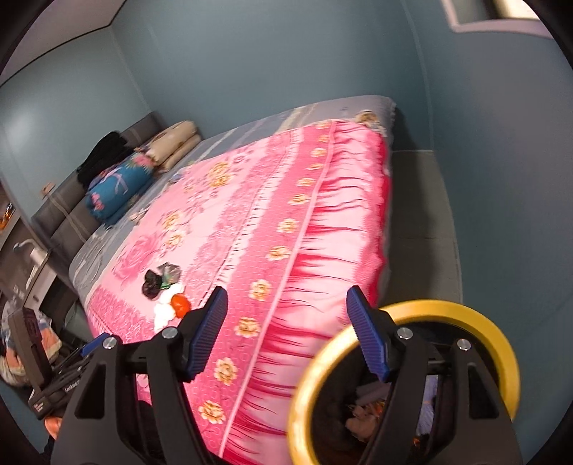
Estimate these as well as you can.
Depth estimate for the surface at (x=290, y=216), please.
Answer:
From the lens, the surface at (x=290, y=216) is about 21.4 in away.
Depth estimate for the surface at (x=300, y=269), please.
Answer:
From the lens, the surface at (x=300, y=269) is about 16.5 in away.
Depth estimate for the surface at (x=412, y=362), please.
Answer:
From the lens, the surface at (x=412, y=362) is about 2.4 in away.
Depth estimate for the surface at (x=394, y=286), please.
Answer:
From the lens, the surface at (x=394, y=286) is about 31.0 in away.
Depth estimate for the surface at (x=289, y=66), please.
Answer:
From the lens, the surface at (x=289, y=66) is about 50.1 in away.
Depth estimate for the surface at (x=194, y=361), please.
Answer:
From the lens, the surface at (x=194, y=361) is about 2.9 in away.
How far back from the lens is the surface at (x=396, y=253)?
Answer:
The surface at (x=396, y=253) has a depth from the camera of 35.1 in.
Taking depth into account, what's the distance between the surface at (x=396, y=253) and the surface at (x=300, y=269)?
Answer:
The distance separating the surface at (x=396, y=253) and the surface at (x=300, y=269) is roughly 25.9 in.
